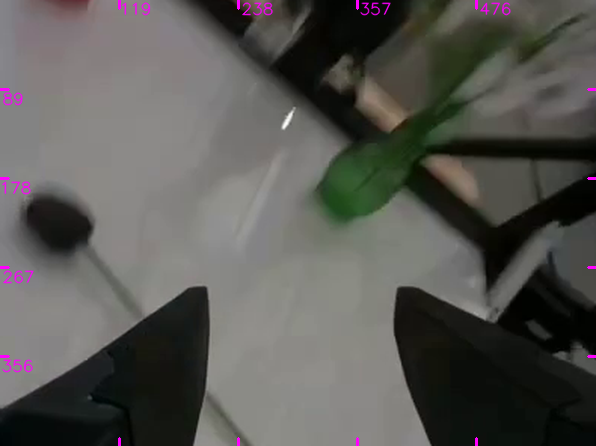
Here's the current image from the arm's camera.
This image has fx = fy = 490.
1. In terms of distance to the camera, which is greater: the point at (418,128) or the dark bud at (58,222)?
point at (418,128)
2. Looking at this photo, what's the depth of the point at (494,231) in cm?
70.3
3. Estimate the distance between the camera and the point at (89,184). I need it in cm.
35.4
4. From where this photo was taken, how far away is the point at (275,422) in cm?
35.4
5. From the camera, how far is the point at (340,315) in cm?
45.7
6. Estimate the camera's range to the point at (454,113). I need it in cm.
40.2
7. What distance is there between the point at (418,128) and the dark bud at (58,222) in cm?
31.0
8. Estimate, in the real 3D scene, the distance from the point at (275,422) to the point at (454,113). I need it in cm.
27.7
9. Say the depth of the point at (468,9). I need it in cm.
35.6
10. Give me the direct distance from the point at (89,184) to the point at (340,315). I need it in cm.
24.8
